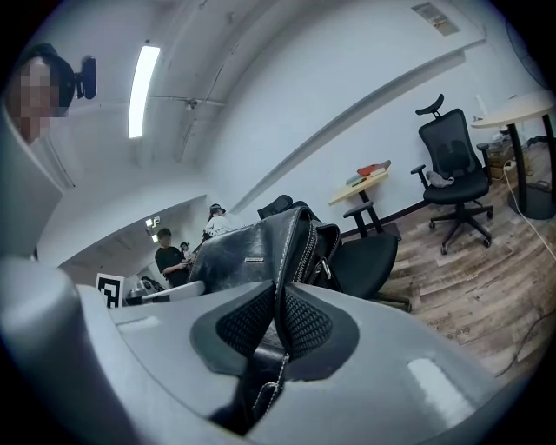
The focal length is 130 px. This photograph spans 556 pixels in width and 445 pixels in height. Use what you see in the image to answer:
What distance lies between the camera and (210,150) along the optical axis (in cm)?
241.4

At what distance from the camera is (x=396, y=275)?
79.6 centimetres

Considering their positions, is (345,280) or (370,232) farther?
(370,232)

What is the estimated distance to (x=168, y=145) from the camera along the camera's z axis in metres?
2.037

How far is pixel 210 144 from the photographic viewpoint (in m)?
2.346

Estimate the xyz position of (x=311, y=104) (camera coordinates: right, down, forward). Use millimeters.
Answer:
(379, -1340, 1231)

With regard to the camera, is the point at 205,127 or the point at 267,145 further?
the point at 205,127

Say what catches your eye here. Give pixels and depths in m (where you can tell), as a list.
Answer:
- bag (261, 251)
- chair (366, 256): 0.634 m

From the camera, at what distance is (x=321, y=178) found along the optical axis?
1.688 metres

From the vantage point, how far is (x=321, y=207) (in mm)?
1859

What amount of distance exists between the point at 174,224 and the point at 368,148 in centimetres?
542.2

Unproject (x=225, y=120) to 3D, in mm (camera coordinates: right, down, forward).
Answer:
(-952, -1749, 1915)

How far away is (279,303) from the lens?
9.9 centimetres

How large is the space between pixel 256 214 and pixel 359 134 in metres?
2.151

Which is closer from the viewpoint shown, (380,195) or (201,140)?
(380,195)

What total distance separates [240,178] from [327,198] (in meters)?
1.560

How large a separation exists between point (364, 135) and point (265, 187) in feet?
5.426

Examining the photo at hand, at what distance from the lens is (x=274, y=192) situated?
85.88 inches
